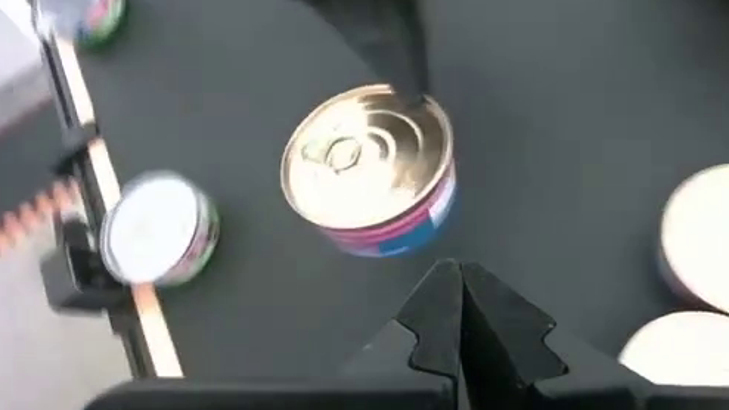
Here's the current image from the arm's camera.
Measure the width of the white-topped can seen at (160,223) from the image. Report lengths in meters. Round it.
0.09 meters
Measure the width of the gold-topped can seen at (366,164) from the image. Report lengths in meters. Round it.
0.08 meters
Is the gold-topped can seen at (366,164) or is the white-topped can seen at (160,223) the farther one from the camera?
The white-topped can
